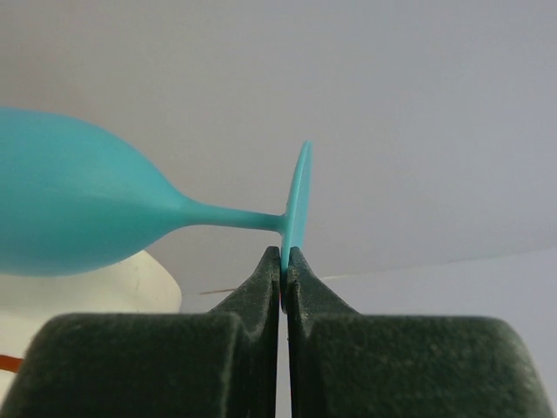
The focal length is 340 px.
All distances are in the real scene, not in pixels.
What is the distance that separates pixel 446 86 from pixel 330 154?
146mm

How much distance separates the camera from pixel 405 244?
526 millimetres

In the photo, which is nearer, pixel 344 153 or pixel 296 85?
pixel 296 85

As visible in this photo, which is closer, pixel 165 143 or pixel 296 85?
pixel 296 85

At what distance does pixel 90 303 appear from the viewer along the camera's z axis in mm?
236

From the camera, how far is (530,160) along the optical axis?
40.5cm

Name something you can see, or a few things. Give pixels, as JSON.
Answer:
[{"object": "teal wine glass", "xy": [78, 209]}]

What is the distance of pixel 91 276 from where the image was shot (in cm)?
24.4

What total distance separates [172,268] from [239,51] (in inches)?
16.73

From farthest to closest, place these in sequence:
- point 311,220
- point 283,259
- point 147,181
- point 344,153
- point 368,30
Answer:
point 311,220 → point 344,153 → point 368,30 → point 147,181 → point 283,259

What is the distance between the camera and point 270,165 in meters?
0.444

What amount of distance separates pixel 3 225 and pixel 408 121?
0.372 meters

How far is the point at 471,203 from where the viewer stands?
1.494 ft

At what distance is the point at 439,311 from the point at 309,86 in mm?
365

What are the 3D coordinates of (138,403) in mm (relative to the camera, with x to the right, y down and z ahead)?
(-13, 17, 29)

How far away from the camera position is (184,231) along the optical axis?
55.6cm

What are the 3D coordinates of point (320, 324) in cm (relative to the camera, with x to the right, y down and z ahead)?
(0.4, 1.1, 3.4)

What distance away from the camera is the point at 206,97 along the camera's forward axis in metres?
0.385
